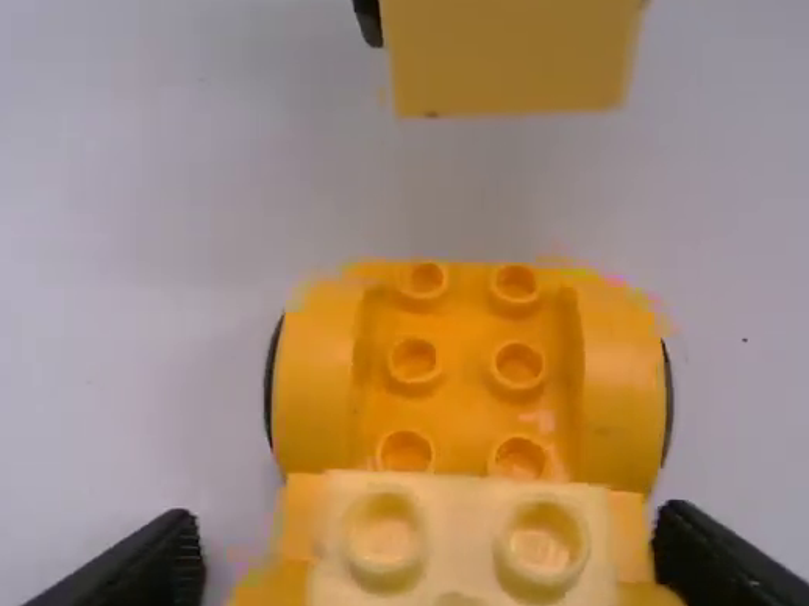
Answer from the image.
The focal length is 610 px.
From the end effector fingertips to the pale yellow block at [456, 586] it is 1.3 in.
